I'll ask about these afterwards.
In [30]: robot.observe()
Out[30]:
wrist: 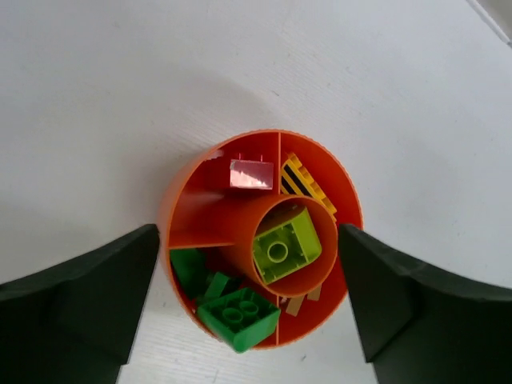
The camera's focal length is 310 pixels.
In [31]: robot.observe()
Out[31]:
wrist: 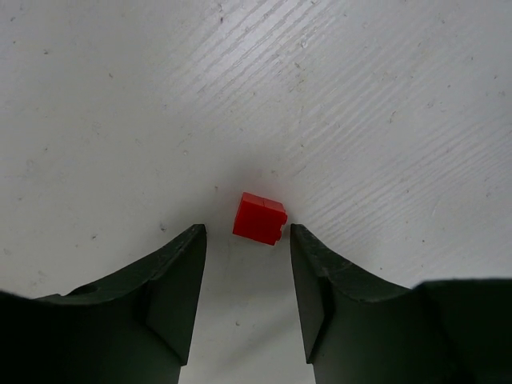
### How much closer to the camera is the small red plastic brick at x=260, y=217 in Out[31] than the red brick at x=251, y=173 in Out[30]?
0.067 m.

